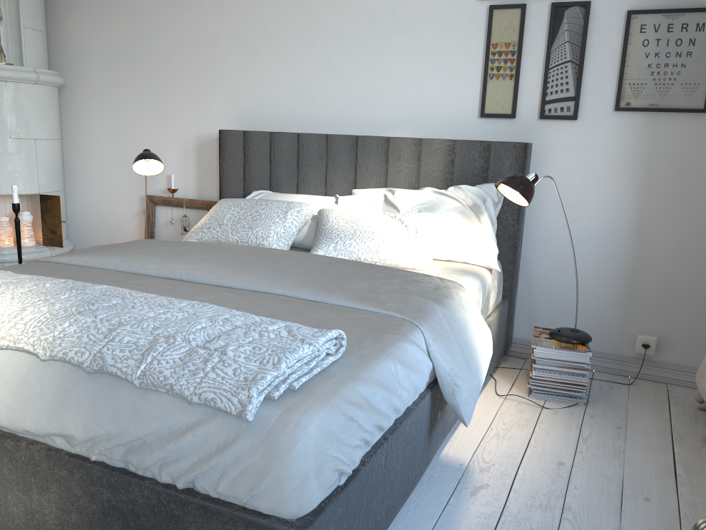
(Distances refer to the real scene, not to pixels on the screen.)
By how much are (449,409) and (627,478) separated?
23.9 inches

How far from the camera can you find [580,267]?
299 cm

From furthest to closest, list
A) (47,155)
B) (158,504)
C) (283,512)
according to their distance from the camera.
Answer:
(47,155) → (158,504) → (283,512)

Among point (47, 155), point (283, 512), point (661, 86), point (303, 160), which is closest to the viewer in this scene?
point (283, 512)

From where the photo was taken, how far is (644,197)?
2832 mm

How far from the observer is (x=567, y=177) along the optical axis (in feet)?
9.69

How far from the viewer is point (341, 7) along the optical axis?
327 cm

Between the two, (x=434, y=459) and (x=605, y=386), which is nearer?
(x=434, y=459)

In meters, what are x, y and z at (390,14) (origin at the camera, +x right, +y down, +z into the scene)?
(0.19, -1.24, 3.17)

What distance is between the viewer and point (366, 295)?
1.94m

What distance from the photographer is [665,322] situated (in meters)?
2.88

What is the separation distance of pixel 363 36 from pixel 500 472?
224cm

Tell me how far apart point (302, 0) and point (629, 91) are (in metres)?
1.70

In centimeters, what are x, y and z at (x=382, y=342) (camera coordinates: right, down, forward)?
(8, 20, 163)

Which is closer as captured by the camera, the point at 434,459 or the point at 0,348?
the point at 0,348

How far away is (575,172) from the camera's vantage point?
294 cm

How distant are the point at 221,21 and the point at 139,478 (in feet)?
9.49

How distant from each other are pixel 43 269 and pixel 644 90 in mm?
2531

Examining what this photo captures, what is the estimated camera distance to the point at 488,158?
293cm

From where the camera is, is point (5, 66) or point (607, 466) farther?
point (5, 66)

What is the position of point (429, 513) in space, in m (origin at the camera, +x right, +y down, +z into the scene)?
(0.22, 0.71, 1.80)

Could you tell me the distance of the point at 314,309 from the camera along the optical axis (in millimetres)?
1842

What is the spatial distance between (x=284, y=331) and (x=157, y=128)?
110 inches
